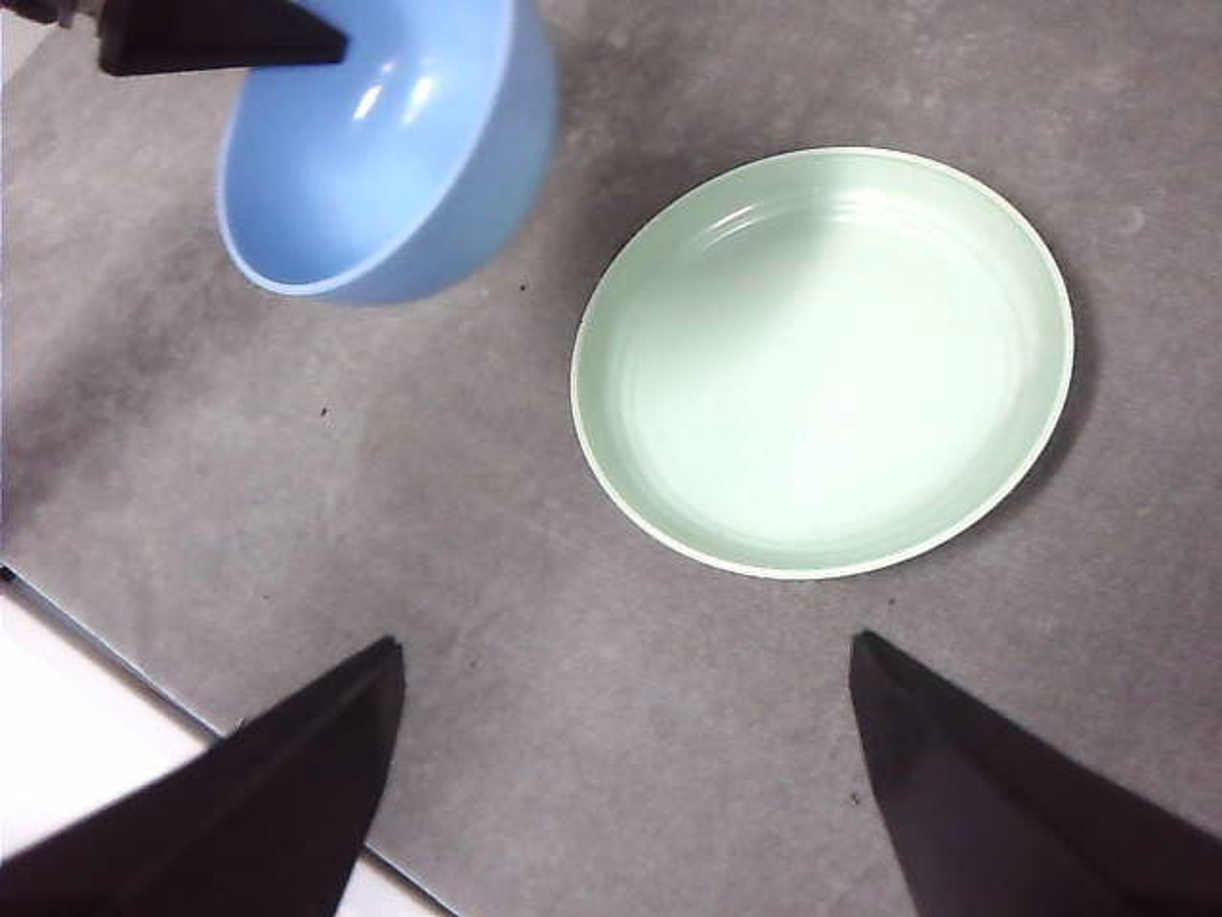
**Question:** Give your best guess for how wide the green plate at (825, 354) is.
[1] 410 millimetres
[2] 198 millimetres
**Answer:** [2] 198 millimetres

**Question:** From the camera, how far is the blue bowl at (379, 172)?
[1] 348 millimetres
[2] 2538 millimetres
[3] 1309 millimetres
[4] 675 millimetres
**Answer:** [1] 348 millimetres

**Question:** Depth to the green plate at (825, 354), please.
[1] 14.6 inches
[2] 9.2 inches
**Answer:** [1] 14.6 inches

